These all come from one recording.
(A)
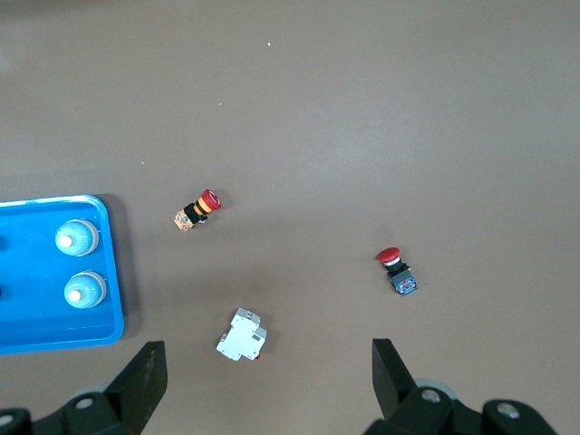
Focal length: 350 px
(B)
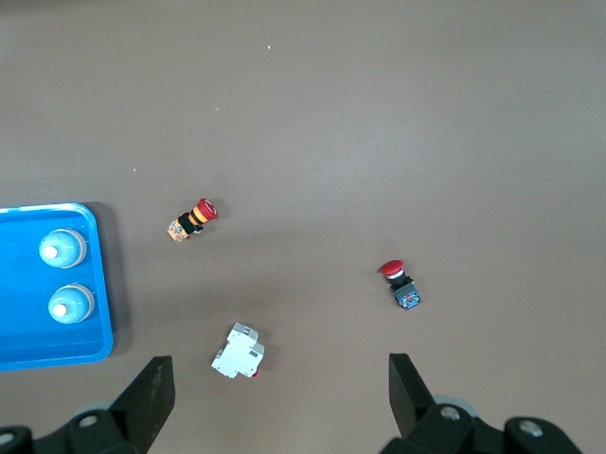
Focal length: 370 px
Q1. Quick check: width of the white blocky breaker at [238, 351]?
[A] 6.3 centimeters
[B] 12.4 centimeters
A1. A

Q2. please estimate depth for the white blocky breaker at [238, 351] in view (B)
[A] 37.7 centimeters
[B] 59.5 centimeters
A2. B

